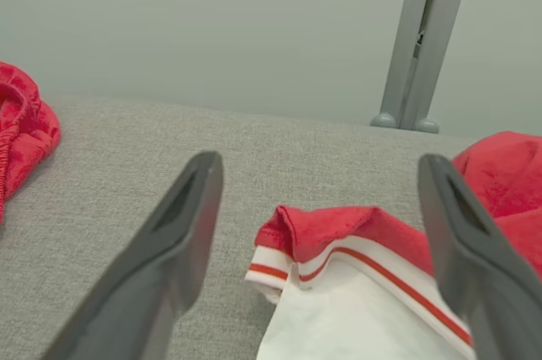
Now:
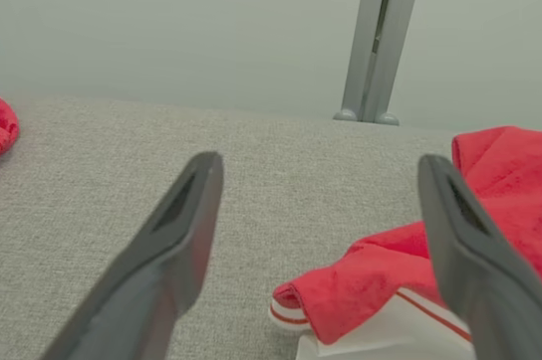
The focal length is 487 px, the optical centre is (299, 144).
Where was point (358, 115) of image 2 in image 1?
[397, 121]
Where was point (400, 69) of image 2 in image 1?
[442, 73]
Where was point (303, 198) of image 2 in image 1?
hidden
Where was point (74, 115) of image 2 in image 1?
[115, 119]
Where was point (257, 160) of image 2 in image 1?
[305, 171]
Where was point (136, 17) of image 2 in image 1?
[175, 16]
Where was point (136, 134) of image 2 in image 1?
[179, 141]
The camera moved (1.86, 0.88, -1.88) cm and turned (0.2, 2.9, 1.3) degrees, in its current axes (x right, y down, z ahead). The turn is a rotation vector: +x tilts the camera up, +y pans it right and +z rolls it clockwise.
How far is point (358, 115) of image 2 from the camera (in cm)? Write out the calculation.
Same point in image 1: (397, 121)
Lens distortion: small
Without the rotation = (397, 121) rotated by (-0.2, -2.9, -1.3) degrees = (371, 121)
Disparity in x = 371 - 358 = 13 px
Pixels from centre = 371 - 299 = 72 px
Depth = (focal length * move right - pixels from centre * move ahead) / disparity = (487 * 1.86 - 72 * (-1.88)) / 13 = (905.82 - (-135.36)) / 13 = 1041.18 / 13 = 80.1 cm
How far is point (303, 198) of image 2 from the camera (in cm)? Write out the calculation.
Same point in image 1: hidden, so can't triangulate
Depth ≈ 33.2 cm
